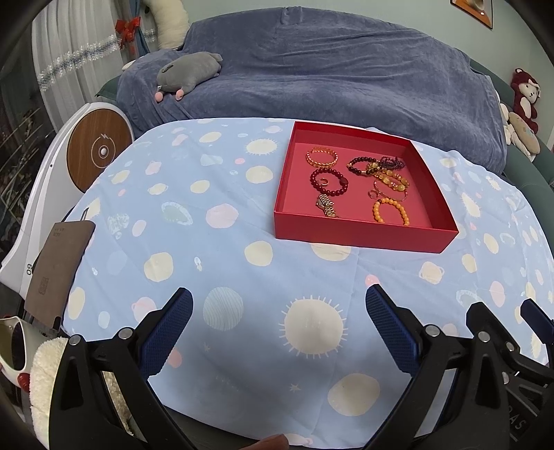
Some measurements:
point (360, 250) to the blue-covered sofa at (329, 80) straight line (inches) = 41
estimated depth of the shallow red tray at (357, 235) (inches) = 9
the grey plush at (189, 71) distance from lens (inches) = 33
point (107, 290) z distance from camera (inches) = 8
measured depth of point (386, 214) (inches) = 11
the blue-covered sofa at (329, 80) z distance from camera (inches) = 35
